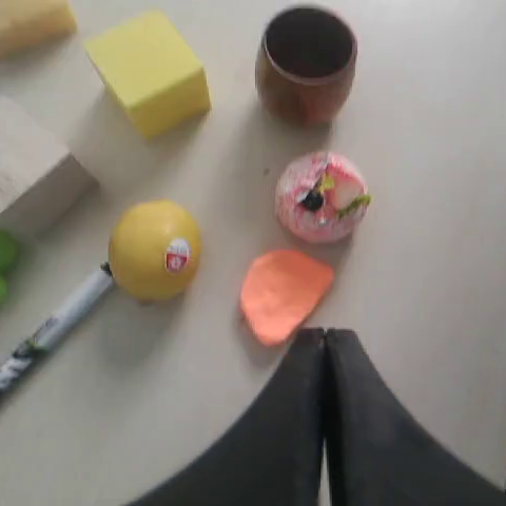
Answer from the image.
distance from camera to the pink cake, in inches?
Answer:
14.2 inches
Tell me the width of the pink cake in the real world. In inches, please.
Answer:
2.5 inches
